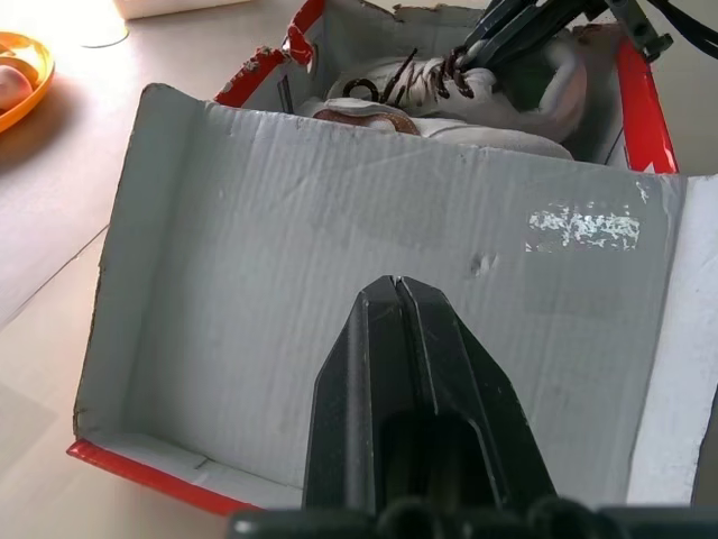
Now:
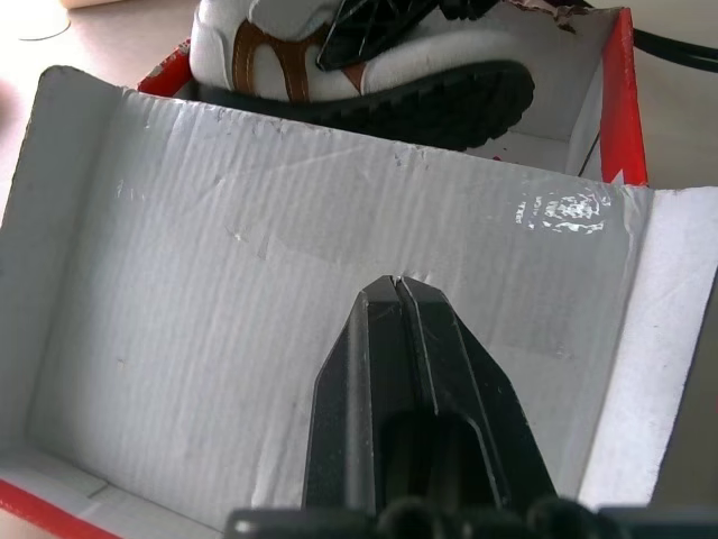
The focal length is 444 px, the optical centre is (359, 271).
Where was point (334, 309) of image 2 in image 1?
hidden
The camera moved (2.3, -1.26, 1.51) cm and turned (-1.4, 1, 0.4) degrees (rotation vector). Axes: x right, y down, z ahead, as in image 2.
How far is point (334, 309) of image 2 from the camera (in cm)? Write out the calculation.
In image 1: hidden, so can't triangulate
Depth ≈ 11.9 cm
